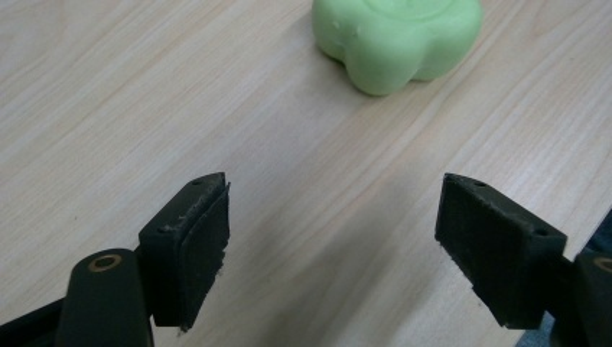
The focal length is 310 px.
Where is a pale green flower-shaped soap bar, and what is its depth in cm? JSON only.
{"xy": [399, 39], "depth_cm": 11.0}
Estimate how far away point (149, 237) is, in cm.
6.4
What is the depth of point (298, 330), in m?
0.119
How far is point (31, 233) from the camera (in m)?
0.128
